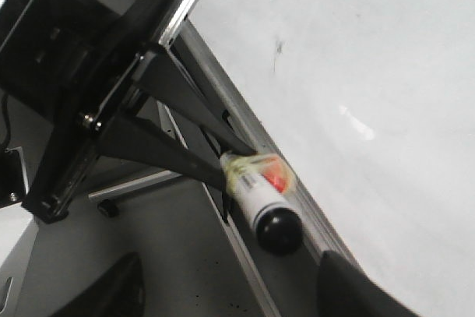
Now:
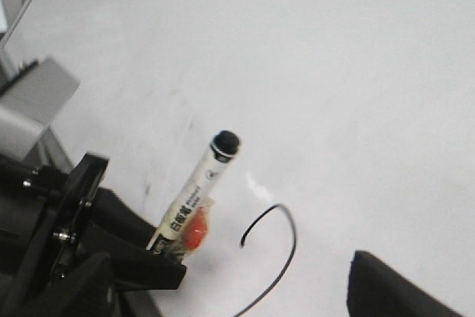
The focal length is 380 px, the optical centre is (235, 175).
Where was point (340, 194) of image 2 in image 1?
out of view
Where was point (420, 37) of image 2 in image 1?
out of view
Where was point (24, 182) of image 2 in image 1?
moved
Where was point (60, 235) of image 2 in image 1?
moved
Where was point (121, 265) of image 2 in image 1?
on the gripper
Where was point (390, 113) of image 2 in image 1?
out of view
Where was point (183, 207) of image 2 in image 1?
moved
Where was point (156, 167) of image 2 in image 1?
[289, 23]
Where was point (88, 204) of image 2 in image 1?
moved
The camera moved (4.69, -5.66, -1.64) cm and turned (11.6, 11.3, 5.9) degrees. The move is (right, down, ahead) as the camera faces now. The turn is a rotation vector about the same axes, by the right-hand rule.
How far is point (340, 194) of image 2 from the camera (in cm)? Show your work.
Same point in image 1: out of view, so can't triangulate
Depth ≈ 26.5 cm
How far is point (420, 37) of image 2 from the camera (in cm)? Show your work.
Same point in image 1: out of view, so can't triangulate
Depth ≈ 26.3 cm
